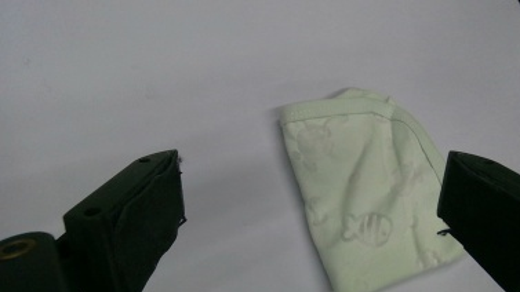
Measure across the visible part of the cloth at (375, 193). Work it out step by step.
Physical span ≈ 12.7 cm
Edge pixels: (347, 92), (400, 280)
Span in pixels = sqrt((400 - 347)^2 + (280 - 92)^2) = 195 px
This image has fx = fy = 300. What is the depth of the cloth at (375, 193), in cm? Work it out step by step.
Depth = focal length * physical span / span in pixels = 300 * 12.7 / 195 = 19.5 cm
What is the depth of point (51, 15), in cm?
17.2
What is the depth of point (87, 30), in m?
0.176
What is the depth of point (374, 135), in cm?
20.3
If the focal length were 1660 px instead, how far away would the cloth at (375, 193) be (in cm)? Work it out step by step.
Depth = focal length * physical span / span in pixels = 1660 * 12.7 / 195 = 108.1 cm
